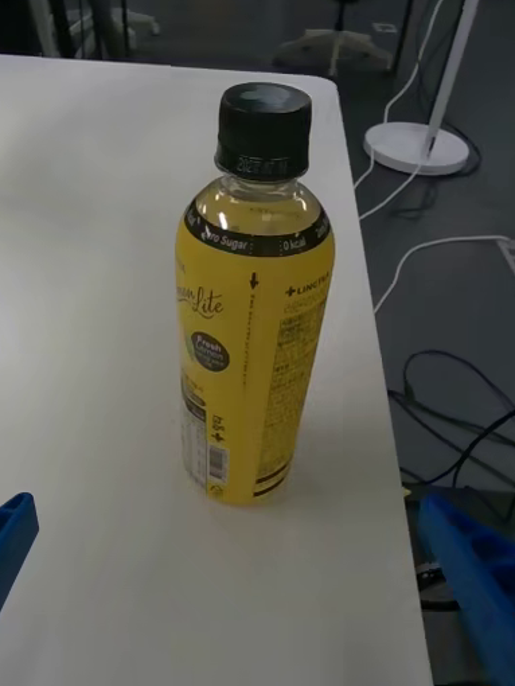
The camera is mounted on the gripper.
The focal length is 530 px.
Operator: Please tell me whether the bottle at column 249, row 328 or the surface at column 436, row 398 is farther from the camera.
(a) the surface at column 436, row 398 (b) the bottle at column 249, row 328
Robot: a
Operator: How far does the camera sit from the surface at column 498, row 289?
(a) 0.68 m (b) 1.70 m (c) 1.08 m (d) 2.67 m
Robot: b
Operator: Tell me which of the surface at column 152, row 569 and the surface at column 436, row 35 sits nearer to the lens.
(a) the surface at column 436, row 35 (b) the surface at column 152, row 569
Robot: b
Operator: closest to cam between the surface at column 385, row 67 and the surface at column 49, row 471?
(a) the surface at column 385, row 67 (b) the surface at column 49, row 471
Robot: b
